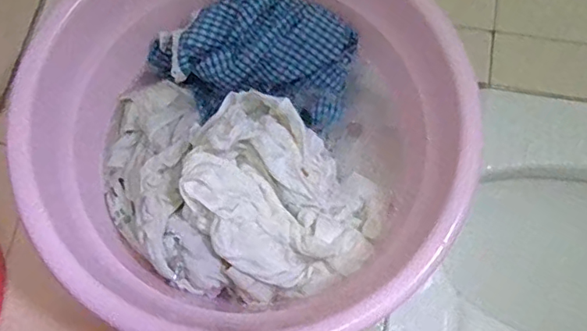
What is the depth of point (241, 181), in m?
0.550
